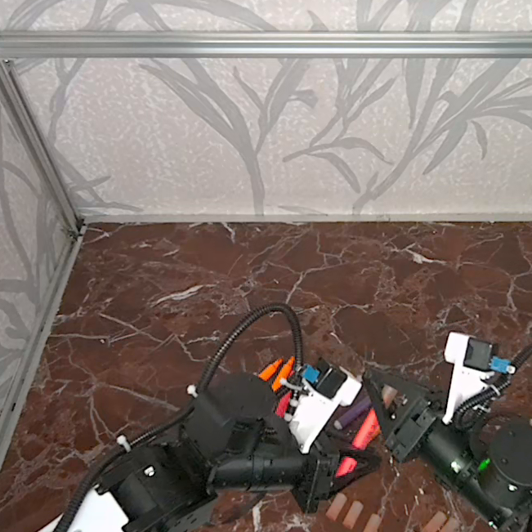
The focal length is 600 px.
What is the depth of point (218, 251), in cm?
119.4
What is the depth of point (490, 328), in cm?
107.2
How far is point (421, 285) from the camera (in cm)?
113.6
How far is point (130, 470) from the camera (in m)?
0.535
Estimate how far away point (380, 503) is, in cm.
87.1
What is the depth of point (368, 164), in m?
1.187
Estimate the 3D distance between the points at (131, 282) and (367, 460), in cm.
66.1
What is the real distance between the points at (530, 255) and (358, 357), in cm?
41.8
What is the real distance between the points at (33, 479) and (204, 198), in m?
0.609
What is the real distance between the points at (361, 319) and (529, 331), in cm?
29.8
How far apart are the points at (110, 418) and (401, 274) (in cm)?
57.1
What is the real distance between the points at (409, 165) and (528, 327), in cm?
38.5
